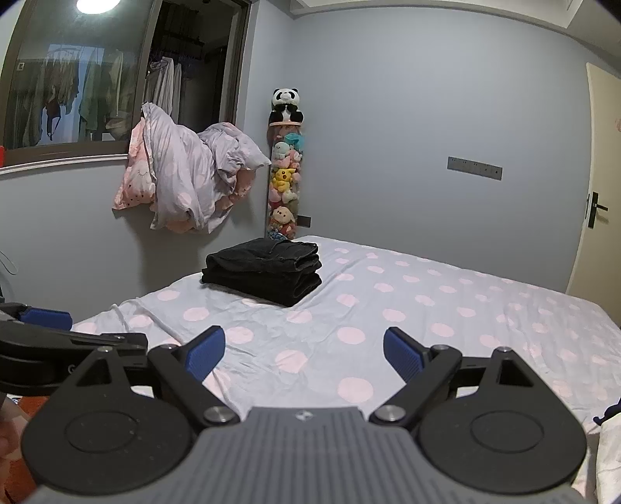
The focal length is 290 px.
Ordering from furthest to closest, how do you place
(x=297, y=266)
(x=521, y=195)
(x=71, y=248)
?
(x=521, y=195) > (x=71, y=248) > (x=297, y=266)

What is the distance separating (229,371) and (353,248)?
989 mm

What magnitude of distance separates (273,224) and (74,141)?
1.64 m

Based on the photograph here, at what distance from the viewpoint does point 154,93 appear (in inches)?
74.91

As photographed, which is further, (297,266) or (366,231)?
(366,231)

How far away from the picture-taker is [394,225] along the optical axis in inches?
81.47

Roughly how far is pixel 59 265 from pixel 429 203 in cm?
228.8

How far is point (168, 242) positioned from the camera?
160.5 centimetres

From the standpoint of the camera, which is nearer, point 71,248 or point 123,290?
point 71,248

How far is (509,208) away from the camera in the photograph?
5.363 ft

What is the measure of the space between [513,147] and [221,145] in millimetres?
1962

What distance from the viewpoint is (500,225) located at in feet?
5.56

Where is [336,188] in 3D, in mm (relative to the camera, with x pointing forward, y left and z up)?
(2219, -221, 572)

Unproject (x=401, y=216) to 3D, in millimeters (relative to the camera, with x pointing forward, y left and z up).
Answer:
(2029, -683, 333)

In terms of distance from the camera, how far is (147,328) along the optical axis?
0.62 m

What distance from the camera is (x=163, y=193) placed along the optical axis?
4.062ft

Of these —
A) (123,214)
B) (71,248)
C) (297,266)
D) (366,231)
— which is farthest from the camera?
(366,231)

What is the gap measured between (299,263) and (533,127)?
1.91 m

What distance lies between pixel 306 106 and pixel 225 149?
2.939 ft

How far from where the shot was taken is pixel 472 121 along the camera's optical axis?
1.62 metres

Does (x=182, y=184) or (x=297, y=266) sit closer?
(x=297, y=266)

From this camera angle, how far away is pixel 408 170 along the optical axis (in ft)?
6.34

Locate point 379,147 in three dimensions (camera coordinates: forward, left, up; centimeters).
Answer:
(198.5, -52.1, 84.7)
